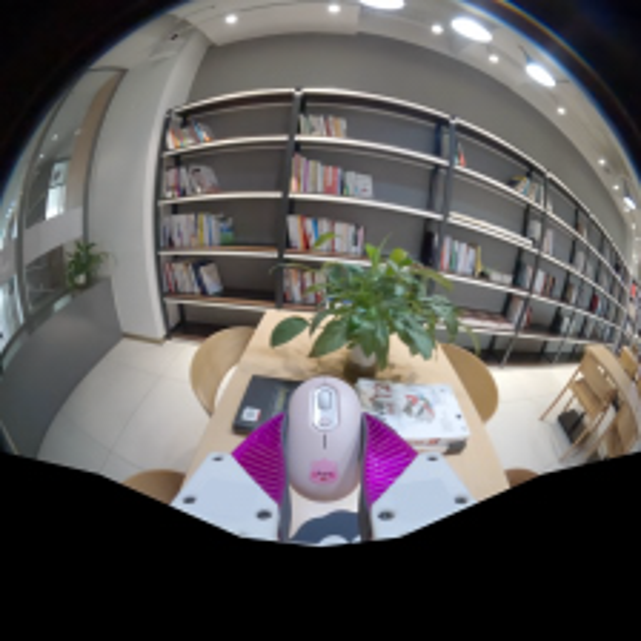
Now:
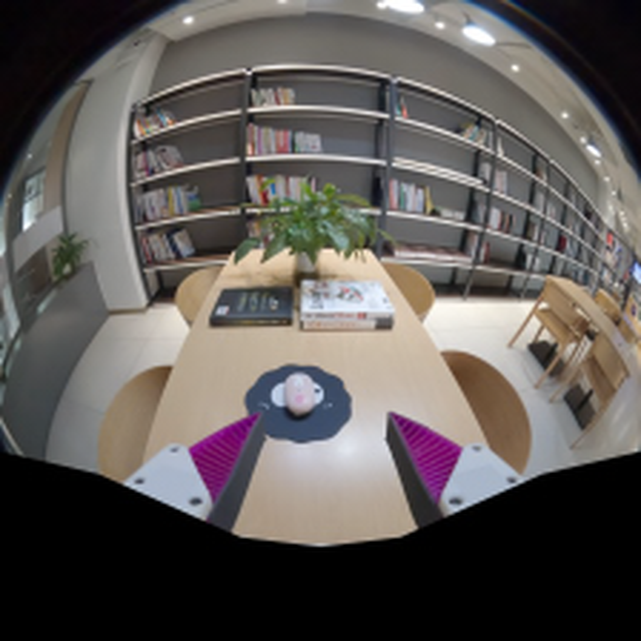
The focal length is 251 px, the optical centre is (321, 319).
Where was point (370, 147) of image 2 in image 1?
[424, 196]
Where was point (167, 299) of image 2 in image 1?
[187, 335]
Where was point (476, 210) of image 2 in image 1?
[522, 273]
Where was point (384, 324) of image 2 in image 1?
[455, 448]
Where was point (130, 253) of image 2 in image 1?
[151, 278]
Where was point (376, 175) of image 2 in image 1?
[428, 230]
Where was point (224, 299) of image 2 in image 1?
[254, 394]
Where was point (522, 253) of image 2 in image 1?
[558, 316]
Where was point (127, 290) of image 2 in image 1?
[144, 316]
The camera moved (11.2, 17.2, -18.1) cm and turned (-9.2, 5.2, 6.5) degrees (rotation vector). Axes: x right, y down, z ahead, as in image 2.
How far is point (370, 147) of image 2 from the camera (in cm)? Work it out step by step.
Same point in image 1: (424, 196)
Lens distortion: too large to triangulate
Depth by eye ≈ 177.6 cm
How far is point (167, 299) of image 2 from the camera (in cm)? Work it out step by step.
Same point in image 1: (187, 335)
Lens distortion: too large to triangulate
Depth by eye ≈ 223.0 cm
